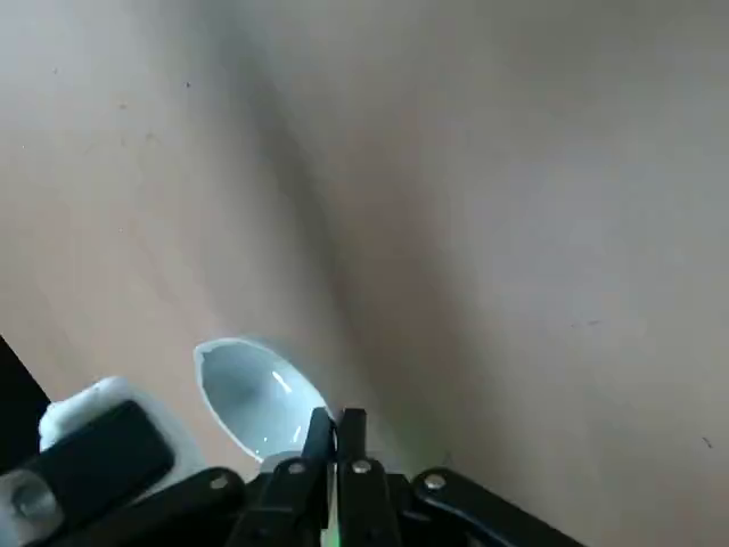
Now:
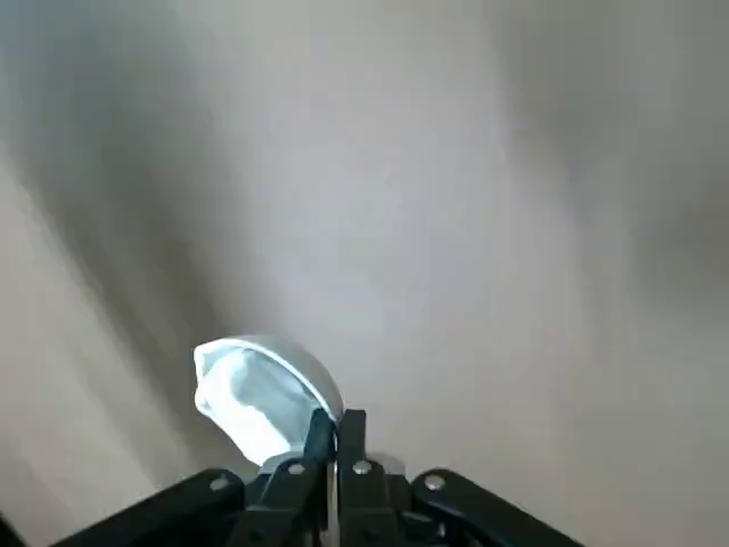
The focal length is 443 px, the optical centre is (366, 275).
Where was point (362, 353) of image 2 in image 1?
[560, 282]
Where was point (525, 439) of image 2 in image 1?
out of view
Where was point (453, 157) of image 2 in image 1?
out of view
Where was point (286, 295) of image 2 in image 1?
[449, 207]
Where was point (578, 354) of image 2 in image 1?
out of view
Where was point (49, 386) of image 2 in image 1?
[153, 356]
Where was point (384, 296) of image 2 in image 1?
[608, 188]
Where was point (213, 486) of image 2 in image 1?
on the gripper
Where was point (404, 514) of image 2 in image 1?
on the gripper
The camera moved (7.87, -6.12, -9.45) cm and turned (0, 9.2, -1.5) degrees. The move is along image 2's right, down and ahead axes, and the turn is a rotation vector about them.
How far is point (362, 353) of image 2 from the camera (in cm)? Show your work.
Match in image 1: (560, 282)
Lens distortion: small
Corrected for the turn = (560, 282) rotated by (0, -9.2, 1.5) degrees = (480, 286)
Parallax in x = 480 - 362 = 118 px
Pixels from centre = 480 - 366 = 114 px
Depth = (focal length · move right - pixels from centre · move ahead) / parallax = (443 · 7.87 - 114 · (-9.45)) / 118 = (3486.41 - (-1077.3)) / 118 = 4563.71 / 118 = 38.7 cm
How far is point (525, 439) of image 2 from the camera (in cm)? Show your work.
Match in image 1: out of view, so can't triangulate
Estimated depth ≈ 36.1 cm
